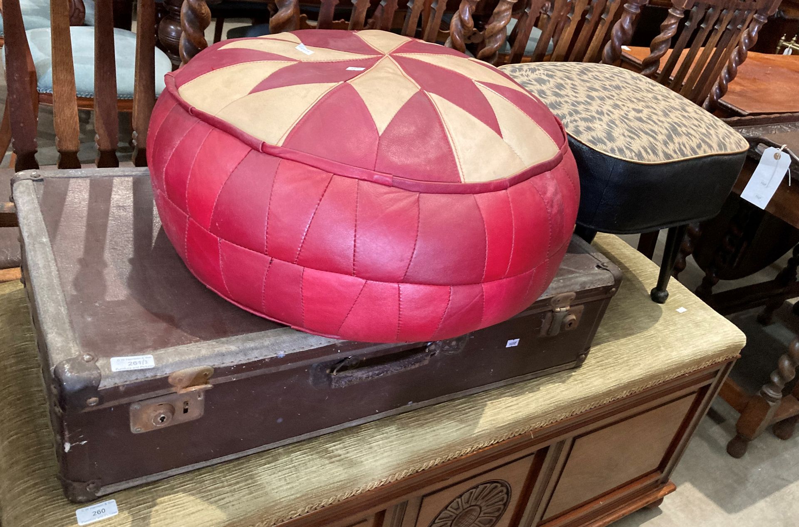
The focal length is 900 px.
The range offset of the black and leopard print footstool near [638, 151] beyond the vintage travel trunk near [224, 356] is 21.3 centimetres.
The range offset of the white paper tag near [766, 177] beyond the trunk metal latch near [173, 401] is 52.6 centimetres.
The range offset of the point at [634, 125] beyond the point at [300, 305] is 26.3 centimetres.
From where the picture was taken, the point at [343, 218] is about 86.6 centimetres away.
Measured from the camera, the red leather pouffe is 87.4 centimetres away.
